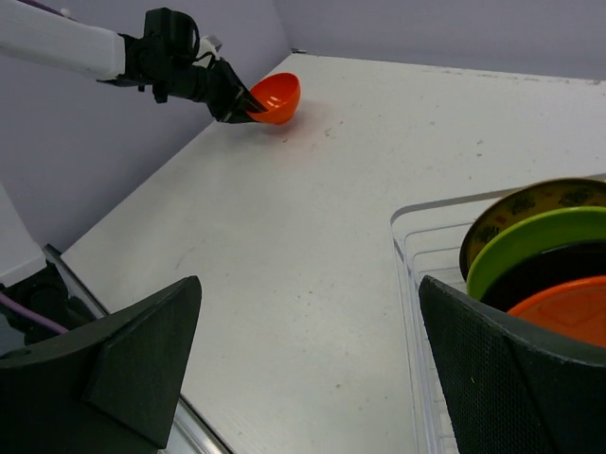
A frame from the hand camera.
Q: Which side of centre would the dark plate at (575, 260) appear on in a copy of this photo wrongly mirrored left-to-right twice, left or right?
A: right
Q: Which way should the dark plate at (575, 260) slide to get closer to the centre of the photo, left or right?
A: left
